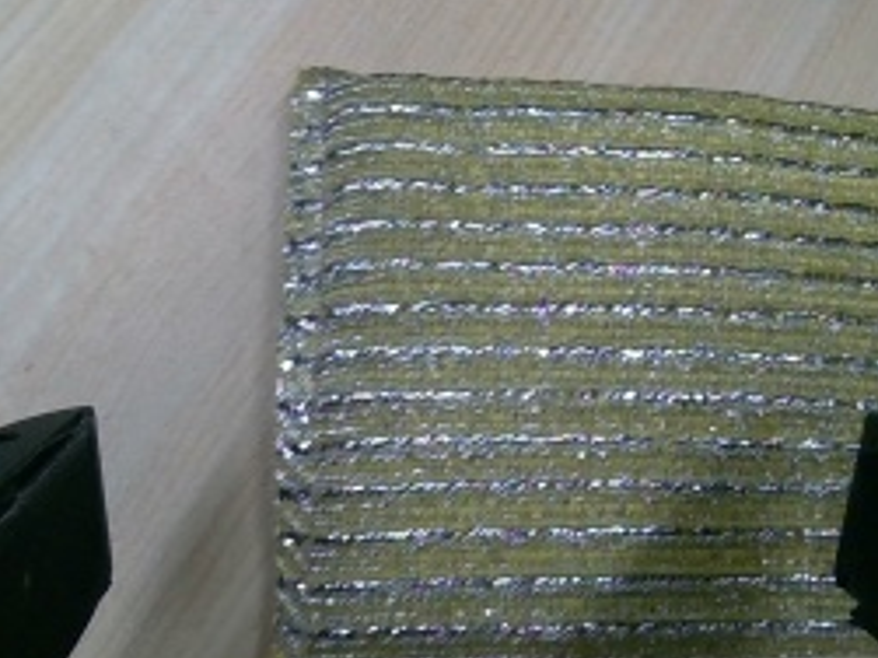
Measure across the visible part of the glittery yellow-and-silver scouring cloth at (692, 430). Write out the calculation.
Real span ≈ 9.3 cm
Edge pixels: (692, 92), (692, 656)
Apparent span = 656 - 92 = 564 px
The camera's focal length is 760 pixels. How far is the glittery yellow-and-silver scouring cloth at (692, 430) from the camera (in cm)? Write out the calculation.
Depth = focal length × real span / apparent span = 760 × 9.3 / 564 = 12.5 cm
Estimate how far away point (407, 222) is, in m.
0.123
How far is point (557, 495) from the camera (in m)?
0.116
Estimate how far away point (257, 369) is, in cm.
11.9
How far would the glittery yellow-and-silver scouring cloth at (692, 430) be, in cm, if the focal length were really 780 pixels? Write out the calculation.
Depth = focal length × real span / apparent span = 780 × 9.3 / 564 = 12.9 cm
